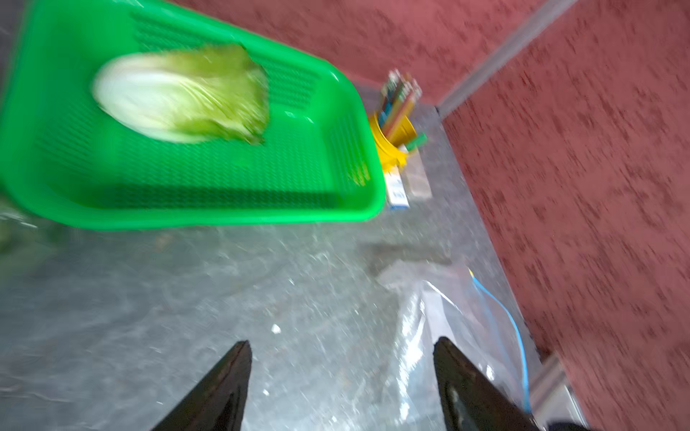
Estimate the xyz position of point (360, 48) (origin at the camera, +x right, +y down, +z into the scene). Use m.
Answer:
(0.042, -0.357, 0.560)

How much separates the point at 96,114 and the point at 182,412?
35.7 cm

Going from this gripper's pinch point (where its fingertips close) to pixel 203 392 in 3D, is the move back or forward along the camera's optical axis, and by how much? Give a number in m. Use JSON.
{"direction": "back", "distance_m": 0.026}

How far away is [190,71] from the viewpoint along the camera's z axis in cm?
28.1

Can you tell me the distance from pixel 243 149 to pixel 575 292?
0.79m

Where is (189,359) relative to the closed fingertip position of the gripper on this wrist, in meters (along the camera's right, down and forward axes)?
(-0.163, 0.096, 0.163)

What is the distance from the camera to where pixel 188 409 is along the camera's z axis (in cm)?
6.4

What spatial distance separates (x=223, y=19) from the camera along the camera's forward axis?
444mm

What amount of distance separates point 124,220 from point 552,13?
906 mm

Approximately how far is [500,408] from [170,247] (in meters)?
0.33

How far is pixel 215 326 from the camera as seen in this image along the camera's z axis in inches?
11.03

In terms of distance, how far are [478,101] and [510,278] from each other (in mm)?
506

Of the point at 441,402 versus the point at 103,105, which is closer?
the point at 441,402

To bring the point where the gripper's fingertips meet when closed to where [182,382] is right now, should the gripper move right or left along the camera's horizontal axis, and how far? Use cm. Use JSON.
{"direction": "left", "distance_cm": 16.5}

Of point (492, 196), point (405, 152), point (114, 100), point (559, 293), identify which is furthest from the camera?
point (492, 196)

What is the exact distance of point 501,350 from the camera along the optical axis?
518 millimetres

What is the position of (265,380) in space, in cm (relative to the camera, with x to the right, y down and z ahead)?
(-9.1, 18.4, 28.6)

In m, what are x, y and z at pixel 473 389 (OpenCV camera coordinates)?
(0.037, 0.047, 0.069)

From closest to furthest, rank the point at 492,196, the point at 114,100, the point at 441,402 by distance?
the point at 441,402
the point at 114,100
the point at 492,196

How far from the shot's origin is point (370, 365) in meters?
0.36

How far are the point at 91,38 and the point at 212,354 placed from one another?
35.3 cm

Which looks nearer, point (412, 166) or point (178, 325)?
point (178, 325)

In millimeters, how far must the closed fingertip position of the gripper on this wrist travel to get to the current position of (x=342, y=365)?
283

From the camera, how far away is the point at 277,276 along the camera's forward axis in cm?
33.7

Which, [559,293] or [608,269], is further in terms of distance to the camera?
[559,293]

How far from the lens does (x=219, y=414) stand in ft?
0.24

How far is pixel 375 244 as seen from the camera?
448 mm
